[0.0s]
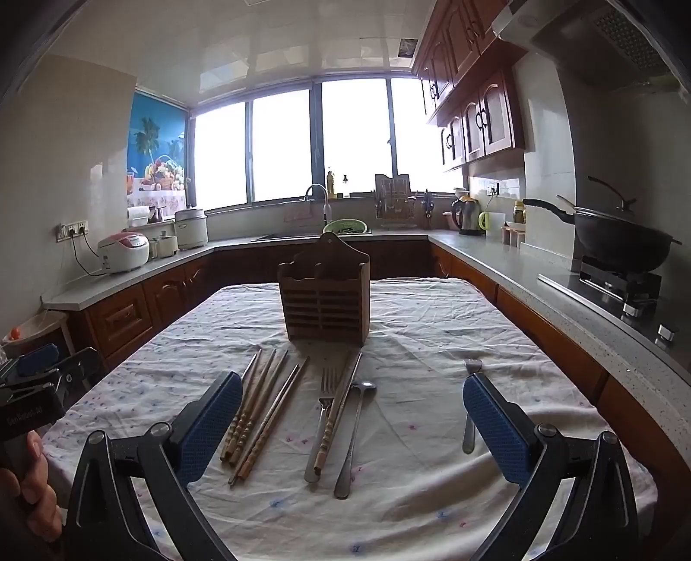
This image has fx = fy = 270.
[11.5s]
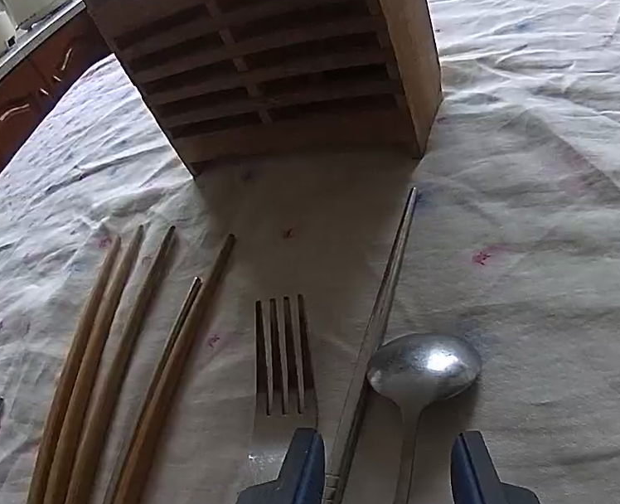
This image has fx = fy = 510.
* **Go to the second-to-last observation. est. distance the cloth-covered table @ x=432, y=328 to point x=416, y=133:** 219.5 centimeters
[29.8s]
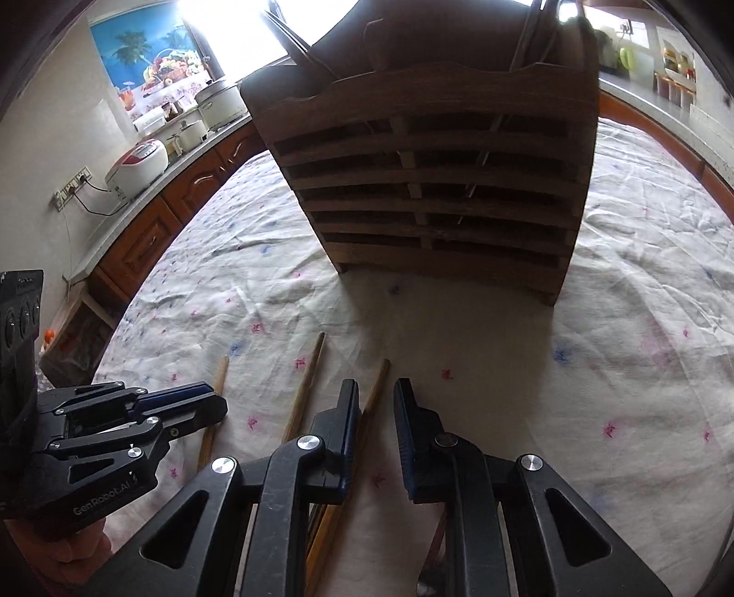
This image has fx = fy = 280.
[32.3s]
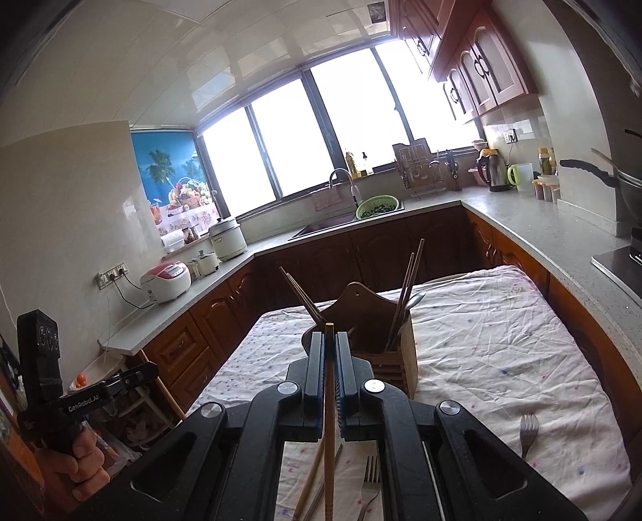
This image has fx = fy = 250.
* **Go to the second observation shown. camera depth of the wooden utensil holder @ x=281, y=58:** 22.0 centimeters
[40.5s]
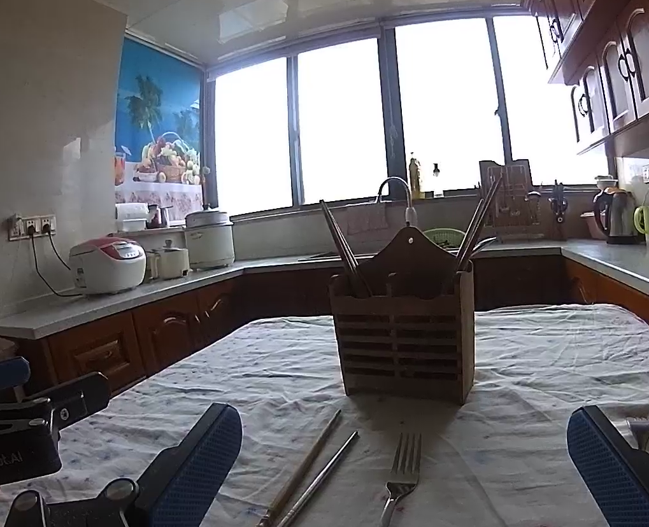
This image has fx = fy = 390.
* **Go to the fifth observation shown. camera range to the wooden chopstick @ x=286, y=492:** 26.1 centimeters
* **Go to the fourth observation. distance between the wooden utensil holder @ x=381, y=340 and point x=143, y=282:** 150.7 centimeters
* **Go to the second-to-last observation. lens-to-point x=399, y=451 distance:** 5.0 centimeters
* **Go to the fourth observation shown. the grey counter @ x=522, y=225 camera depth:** 62.8 centimeters
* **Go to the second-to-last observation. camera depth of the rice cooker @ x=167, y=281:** 119.7 centimeters
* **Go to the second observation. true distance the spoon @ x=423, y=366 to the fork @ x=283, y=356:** 5.0 centimeters
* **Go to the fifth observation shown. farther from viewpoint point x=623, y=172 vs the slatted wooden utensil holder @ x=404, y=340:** Point x=623, y=172
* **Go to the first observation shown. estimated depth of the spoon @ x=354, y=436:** 25.7 centimeters
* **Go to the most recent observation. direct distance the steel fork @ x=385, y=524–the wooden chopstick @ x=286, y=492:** 8.3 centimeters
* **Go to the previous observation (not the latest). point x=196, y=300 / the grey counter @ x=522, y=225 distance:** 151.0 centimeters
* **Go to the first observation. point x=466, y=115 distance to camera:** 125.1 centimeters
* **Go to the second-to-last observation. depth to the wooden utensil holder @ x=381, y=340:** 34.2 centimeters
